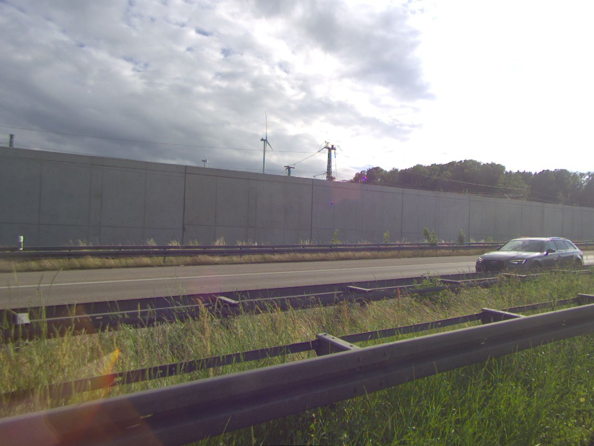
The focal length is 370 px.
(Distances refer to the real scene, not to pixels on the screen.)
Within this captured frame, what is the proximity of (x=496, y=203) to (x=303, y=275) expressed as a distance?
37.4 metres

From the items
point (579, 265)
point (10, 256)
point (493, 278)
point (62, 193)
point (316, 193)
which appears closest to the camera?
point (493, 278)

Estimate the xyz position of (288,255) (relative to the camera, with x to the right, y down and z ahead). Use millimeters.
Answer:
(-493, 1804, 20787)

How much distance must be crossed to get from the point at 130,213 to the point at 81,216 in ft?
8.56

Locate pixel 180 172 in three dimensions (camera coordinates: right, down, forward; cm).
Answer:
(-764, -318, 2400)

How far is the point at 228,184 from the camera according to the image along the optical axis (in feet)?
84.2

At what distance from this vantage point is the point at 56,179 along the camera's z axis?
20515 millimetres

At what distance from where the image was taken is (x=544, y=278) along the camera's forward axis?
6983 millimetres

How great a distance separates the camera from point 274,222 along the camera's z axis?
27.5 m

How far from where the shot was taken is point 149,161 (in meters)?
23.1

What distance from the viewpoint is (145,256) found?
16964 mm

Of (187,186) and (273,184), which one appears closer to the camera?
(187,186)

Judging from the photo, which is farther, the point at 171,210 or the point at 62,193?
the point at 171,210

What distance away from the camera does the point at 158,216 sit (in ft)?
76.4

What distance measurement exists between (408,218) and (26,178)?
29493 mm

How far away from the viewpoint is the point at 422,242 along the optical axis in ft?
97.7

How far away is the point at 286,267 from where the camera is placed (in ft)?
50.7

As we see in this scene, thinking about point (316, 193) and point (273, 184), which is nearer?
point (273, 184)

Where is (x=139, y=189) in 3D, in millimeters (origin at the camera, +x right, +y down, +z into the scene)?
(-9842, -1999, 22720)

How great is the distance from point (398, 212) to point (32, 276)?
94.8 feet

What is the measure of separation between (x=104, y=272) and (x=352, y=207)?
72.0 ft

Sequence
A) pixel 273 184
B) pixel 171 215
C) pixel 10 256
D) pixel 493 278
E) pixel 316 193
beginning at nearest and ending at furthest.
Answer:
1. pixel 493 278
2. pixel 10 256
3. pixel 171 215
4. pixel 273 184
5. pixel 316 193

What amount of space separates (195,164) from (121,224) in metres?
5.96
